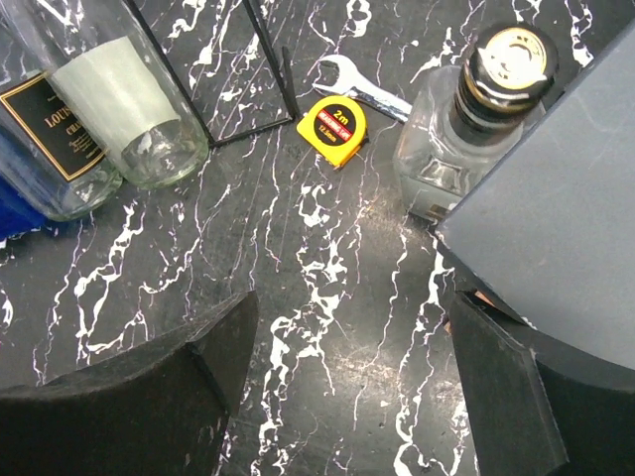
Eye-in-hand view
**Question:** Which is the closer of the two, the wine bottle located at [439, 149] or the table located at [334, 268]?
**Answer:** The wine bottle

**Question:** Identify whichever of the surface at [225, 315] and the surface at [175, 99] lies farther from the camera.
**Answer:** The surface at [175, 99]

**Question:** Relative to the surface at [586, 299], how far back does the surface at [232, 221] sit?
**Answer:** 33.8 centimetres

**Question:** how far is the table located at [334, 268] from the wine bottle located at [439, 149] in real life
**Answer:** 22.2 centimetres

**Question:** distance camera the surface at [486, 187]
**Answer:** 10.8 centimetres

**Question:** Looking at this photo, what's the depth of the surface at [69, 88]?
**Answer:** 36.9 centimetres

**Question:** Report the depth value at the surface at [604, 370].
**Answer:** 7.2 centimetres

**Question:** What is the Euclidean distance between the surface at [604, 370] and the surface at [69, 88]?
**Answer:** 41.5 centimetres

